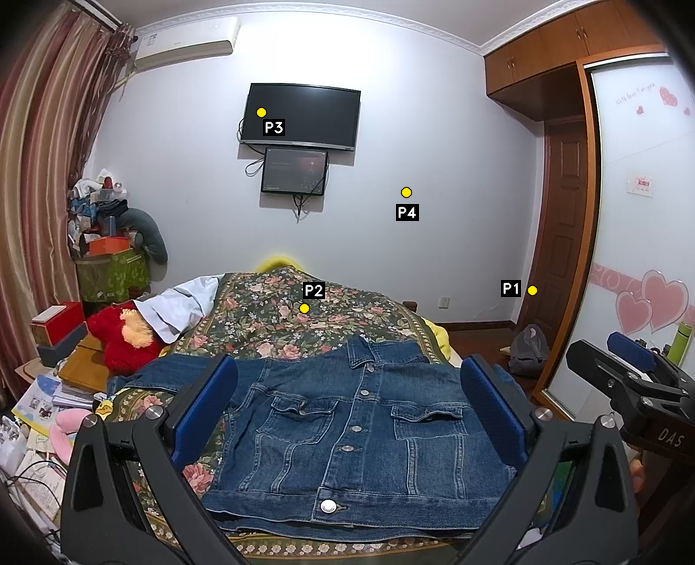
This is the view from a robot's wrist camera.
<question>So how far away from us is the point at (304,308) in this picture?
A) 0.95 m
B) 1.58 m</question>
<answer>A)</answer>
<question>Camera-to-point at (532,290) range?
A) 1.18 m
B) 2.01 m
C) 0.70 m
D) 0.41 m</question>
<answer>B)</answer>
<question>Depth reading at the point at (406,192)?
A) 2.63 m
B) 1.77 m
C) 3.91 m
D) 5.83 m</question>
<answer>B)</answer>
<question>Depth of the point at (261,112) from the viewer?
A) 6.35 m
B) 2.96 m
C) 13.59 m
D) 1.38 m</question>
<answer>D)</answer>
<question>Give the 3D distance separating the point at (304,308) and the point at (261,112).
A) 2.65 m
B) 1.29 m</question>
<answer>B)</answer>
